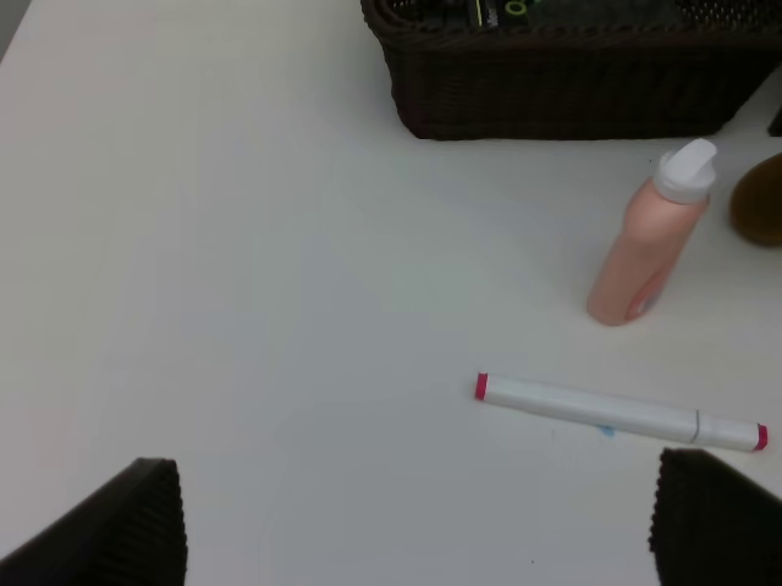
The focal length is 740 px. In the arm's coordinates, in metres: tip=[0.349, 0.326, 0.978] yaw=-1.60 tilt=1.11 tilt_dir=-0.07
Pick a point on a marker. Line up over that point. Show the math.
Marker: at (617, 412)
Going straight down, the gripper lands: below the image
Error right in the image ≈ 0.138 m
Error up in the image ≈ 0.156 m
Image right, in the arm's axes = (cos(yaw), sin(yaw)) = (cos(-1.60), sin(-1.60)) = (-0.029, -1.000)
Image up, in the arm's axes = (-sin(yaw), cos(yaw)) = (1.000, -0.029)
Move = error right × image right + error up × image up = 0.138 × (-0.029, -1.000) + 0.156 × (1.000, -0.029) = (0.152, -0.143) m
New position = tip + move = (0.349, 0.326) + (0.152, -0.143) = (0.501, 0.183) m
Length of the move = √(0.152² + (-0.143)²) = 0.209 m
Lined up to begin with (within 0.02 m)? 0.209 ≥ 0.02, so no
